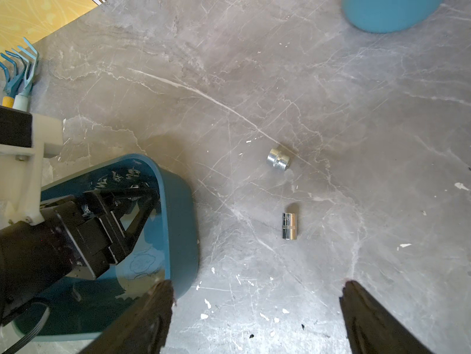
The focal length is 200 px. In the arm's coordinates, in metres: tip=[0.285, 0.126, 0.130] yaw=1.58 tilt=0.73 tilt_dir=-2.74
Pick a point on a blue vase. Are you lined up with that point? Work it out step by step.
Blue vase: pixel (379, 16)
Where the gripper would land if lowered straight down: (290, 253)
Offset right in the picture ≈ 0.101 m
Offset up in the picture ≈ 0.219 m
Picture right, in the arm's axes = (cos(yaw), sin(yaw)) = (cos(1.58), sin(1.58)) = (-0.009, 1.000)
Picture up, in the arm's axes = (-sin(yaw), cos(yaw)) = (-1.000, -0.009)
Move = offset right × picture right + offset up × picture up = 0.101 × (-0.009, 1.000) + 0.219 × (-1.000, -0.009) = (-0.220, 0.099) m
Goal = tip + move = (0.285, 0.126) + (-0.220, 0.099) = (0.065, 0.225) m
Distance to move = √((-0.220)² + 0.099²) = 0.241 m
Lined up (within 0.02 m)? 0.241 ≥ 0.02, so no
